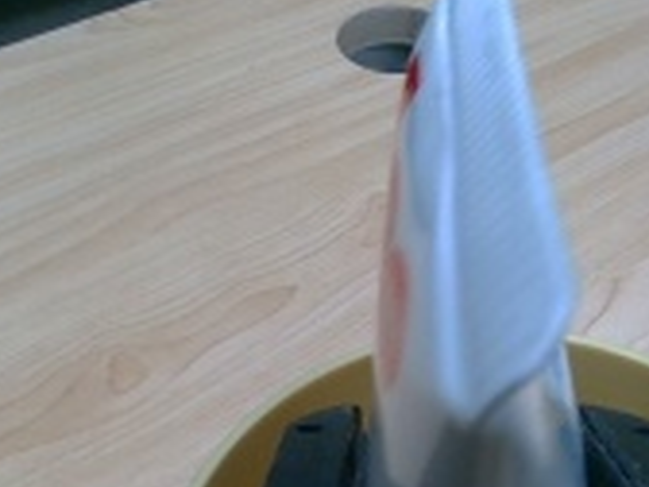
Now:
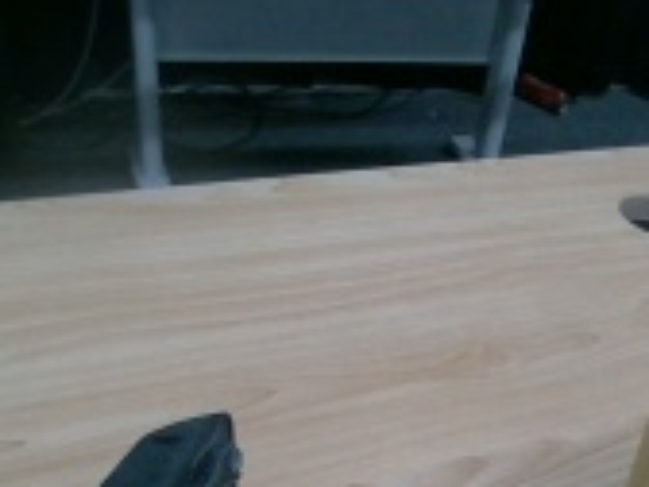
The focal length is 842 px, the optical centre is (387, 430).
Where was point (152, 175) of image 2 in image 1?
out of view
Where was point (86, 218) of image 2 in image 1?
out of view
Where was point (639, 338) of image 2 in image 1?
[361, 273]
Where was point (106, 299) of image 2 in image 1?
out of view
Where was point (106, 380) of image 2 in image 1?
out of view
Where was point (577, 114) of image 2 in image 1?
out of view
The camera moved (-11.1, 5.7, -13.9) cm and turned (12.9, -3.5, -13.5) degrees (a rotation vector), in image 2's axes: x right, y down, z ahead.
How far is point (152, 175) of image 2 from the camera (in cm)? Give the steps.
Match in image 1: out of view, so can't triangulate
Depth by eye ≈ 159.2 cm
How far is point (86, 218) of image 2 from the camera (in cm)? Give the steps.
Match in image 1: out of view, so can't triangulate
Depth by eye ≈ 42.5 cm
